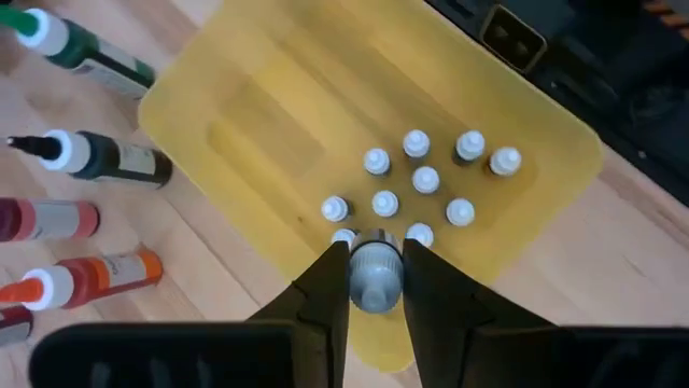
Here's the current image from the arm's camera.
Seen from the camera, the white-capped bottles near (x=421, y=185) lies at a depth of 23 cm.
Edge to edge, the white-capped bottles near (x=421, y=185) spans 2 cm.
